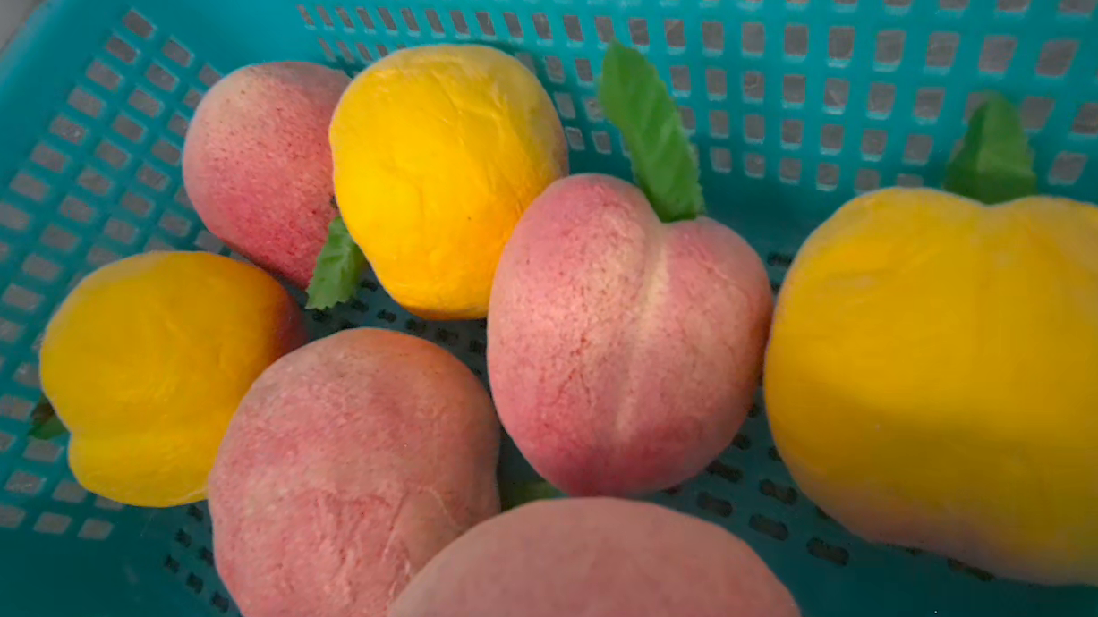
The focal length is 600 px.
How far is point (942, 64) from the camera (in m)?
0.134
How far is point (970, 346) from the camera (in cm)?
9.9
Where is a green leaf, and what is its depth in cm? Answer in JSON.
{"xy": [988, 174], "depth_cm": 12.5}
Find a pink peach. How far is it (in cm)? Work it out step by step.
Position in the image: (630, 305)
Opposite edges: (492, 292), (750, 404)
Span in pixels = sqrt((750 - 492)**2 + (404 - 292)**2) = 281 px
Physical span ~ 6.4 cm
Depth = focal length * physical span / span in pixels = 600 * 6.4 / 281 = 13.7 cm
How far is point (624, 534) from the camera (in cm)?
9.4
